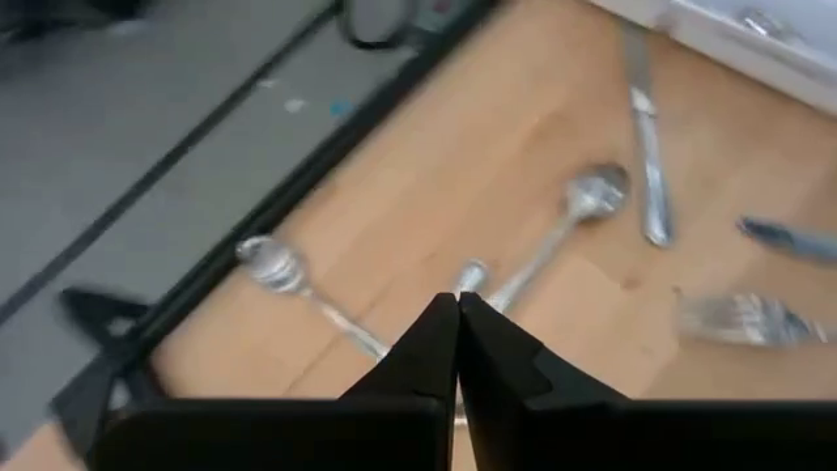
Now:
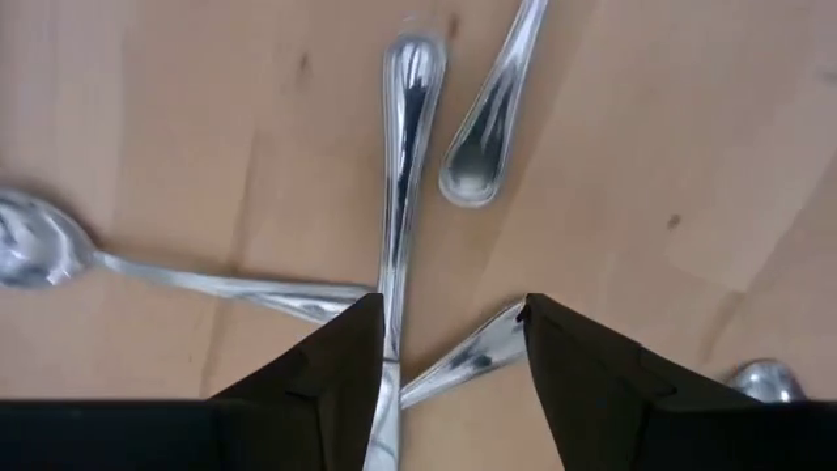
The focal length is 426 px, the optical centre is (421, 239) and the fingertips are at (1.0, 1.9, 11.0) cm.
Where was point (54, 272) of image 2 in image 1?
[285, 287]
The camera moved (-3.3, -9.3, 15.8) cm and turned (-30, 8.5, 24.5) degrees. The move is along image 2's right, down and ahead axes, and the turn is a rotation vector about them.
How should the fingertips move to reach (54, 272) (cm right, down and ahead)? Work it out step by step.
Same point in image 1: (285, 287)
Lens distortion: small
Corrected for the turn = (285, 287) rotated by (30, -8.5, -24.5) degrees = (190, 132)
Parallax in y = 132 - 272 = -140 px
Pixels from centre = 132 - 239 = -107 px
Depth = (focal length · move down - pixels from centre · move ahead) / parallax = (426 · (-9.3) - (-107) · 15.8) / (-140) = (-3961.8 - (-1690.6)) / (-140) = -2271.2 / (-140) = 16.2 cm
Right of the camera ≈ -14.2 cm
Down from the camera ≈ 1.3 cm
Offset = (right, down, depth) - fingertips = (-14.2, 1.3, 16.2) - (1.0, 1.9, 11.0) = (-15.2, -0.6, 5.2) cm
Between the fingers? no
